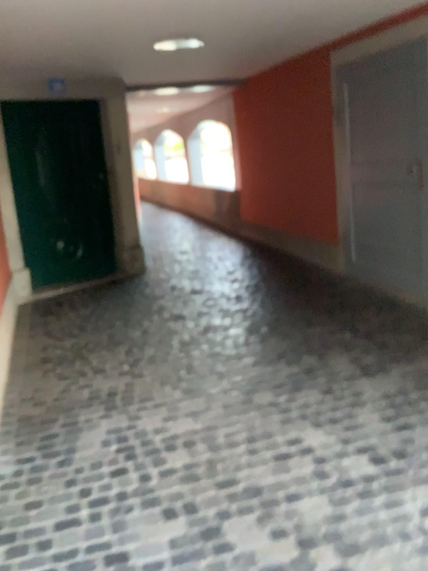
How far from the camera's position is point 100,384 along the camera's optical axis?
3.44 m

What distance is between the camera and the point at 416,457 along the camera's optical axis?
8.20ft

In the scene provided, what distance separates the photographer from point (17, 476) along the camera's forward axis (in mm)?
2532

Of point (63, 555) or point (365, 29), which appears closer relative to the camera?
point (63, 555)

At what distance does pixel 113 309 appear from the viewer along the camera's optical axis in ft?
16.1

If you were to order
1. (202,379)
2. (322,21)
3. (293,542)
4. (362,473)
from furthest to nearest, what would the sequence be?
(322,21) > (202,379) > (362,473) > (293,542)

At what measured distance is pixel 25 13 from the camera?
120 inches

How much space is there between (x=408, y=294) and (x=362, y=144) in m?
1.29

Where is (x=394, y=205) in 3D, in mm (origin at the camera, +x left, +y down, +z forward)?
(-1412, -622, 4450)

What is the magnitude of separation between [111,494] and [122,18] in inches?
102

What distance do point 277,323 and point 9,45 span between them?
8.78ft

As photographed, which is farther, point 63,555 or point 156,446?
point 156,446

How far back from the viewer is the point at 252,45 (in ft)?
14.7

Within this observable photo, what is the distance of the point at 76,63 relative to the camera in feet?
14.9

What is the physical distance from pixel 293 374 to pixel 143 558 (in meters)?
1.64

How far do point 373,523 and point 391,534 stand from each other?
8 cm

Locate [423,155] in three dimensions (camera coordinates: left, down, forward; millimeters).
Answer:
(-1486, -922, 4011)

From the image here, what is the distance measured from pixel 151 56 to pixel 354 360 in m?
2.85

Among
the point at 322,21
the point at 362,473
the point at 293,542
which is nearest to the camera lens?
the point at 293,542

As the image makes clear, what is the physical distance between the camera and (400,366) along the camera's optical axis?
3.42 meters

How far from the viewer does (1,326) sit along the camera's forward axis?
379 cm

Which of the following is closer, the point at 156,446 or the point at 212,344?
the point at 156,446

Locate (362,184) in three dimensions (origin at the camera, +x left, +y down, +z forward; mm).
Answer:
(-1255, -852, 4804)
